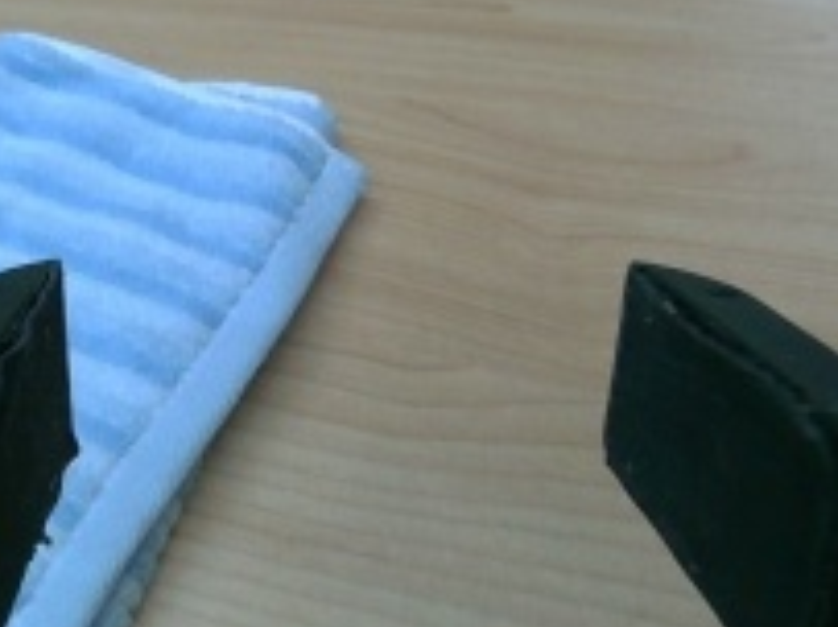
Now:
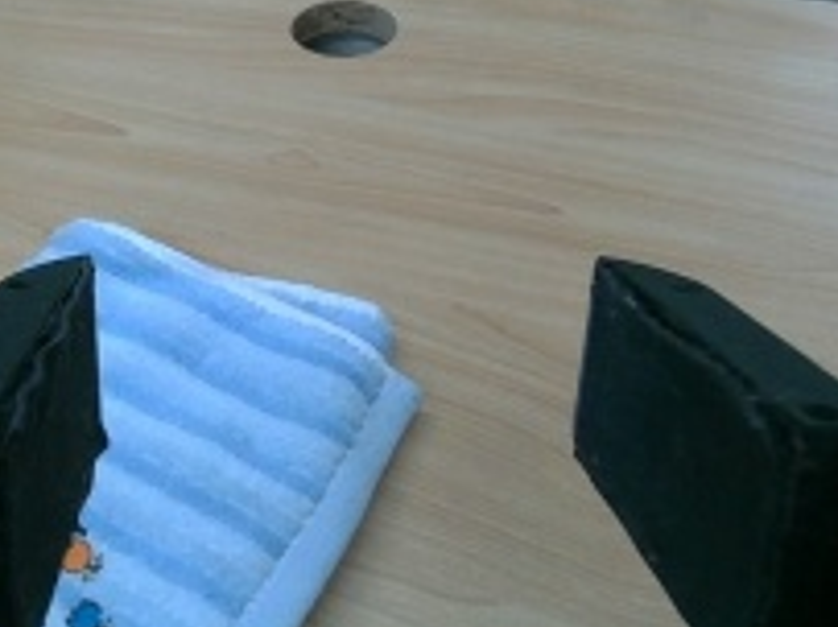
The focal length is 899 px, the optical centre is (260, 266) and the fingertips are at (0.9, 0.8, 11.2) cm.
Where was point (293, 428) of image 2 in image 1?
[228, 207]
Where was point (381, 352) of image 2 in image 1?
[322, 134]
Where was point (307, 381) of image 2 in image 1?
[242, 161]
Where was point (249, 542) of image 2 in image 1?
[181, 314]
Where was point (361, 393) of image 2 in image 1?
[301, 170]
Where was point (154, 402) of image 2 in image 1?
[78, 195]
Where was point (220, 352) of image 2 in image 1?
[149, 145]
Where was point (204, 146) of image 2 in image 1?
out of view
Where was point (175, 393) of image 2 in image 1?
[101, 187]
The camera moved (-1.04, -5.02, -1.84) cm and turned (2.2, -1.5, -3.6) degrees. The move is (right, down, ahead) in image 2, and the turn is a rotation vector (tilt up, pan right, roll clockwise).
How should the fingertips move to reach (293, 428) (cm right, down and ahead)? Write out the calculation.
In image 1: (228, 207)
Lens distortion: small
Without the rotation = (228, 207) rotated by (-2.2, 1.5, 3.6) degrees = (254, 240)
Shift in y = 240 - 428 = -188 px
Pixels from centre = 240 - 266 = -26 px
Depth = (focal length * move down - pixels from centre * move ahead) / shift = (899 * (-5.02) - (-26) * (-1.84)) / (-188) = (-4512.98 - 47.84) / (-188) = -4560.82 / (-188) = 24.3 cm
Right of the camera = (x - centre x) * depth / focal length = (293 - 260) * 24.3 / 899 = 0.9 cm
Down from the camera = (y - centre y) * depth / focal length = (428 - 266) * 24.3 / 899 = 4.4 cm
Offset = (right, down, depth) - fingertips = (0.9, 4.4, 24.3) - (0.9, 0.8, 11.2) = (0.0, 3.6, 13.1) cm
Between the fingers? no
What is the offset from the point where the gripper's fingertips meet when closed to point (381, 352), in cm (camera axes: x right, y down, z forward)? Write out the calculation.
In image 1: (322, 134)
Lens distortion: small
Without the rotation = (322, 134) rotated by (-2.2, 1.5, 3.6) degrees = (352, 174)
Shift in y = 174 - 352 = -178 px
Pixels from centre = 174 - 266 = -92 px
Depth = (focal length * move down - pixels from centre * move ahead) / shift = (899 * (-5.02) - (-92) * (-1.84)) / (-178) = (-4512.98 - 169.28) / (-178) = -4682.26 / (-178) = 26.3 cm
Right of the camera = (x - centre x) * depth / focal length = (381 - 260) * 26.3 / 899 = 3.5 cm
Down from the camera = (y - centre y) * depth / focal length = (352 - 266) * 26.3 / 899 = 2.5 cm
Offset = (right, down, depth) - fingertips = (3.5, 2.5, 26.3) - (0.9, 0.8, 11.2) = (2.6, 1.7, 15.1) cm
Between the fingers? no
